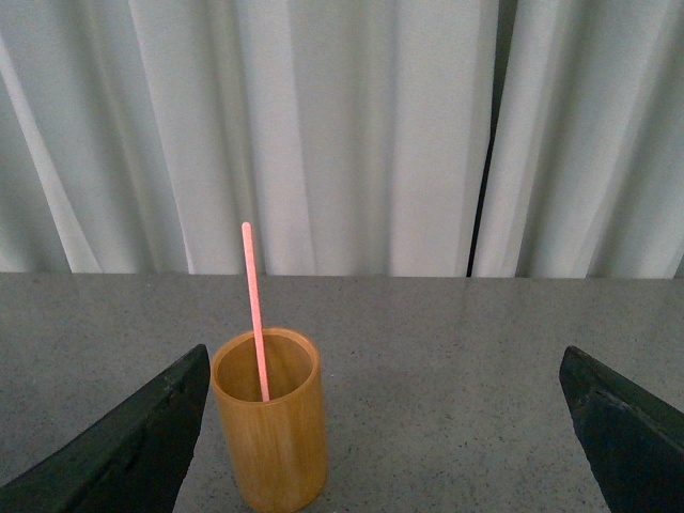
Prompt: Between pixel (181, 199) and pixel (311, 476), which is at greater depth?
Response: pixel (181, 199)

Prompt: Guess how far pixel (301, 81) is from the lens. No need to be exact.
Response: 518 mm

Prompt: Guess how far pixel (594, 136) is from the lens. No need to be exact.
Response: 552 mm

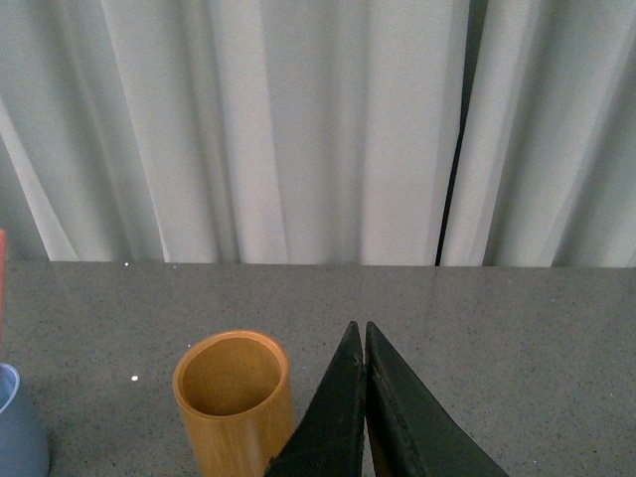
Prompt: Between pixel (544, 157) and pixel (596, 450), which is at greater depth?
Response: pixel (544, 157)

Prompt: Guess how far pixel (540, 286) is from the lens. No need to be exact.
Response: 582 mm

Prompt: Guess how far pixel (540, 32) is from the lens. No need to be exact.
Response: 479 mm

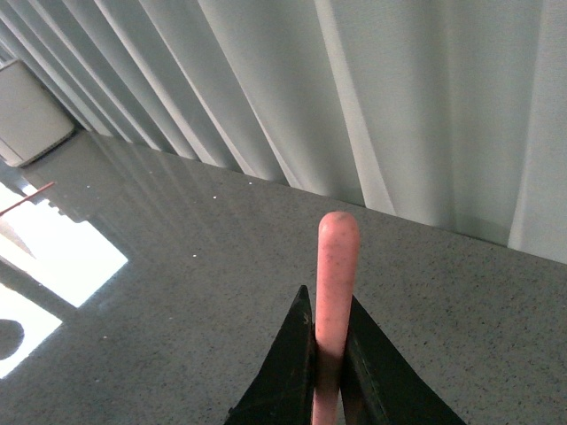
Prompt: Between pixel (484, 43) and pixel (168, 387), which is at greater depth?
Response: pixel (168, 387)

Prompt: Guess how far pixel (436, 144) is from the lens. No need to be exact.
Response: 392 mm

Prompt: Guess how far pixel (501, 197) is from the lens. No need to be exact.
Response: 386 mm

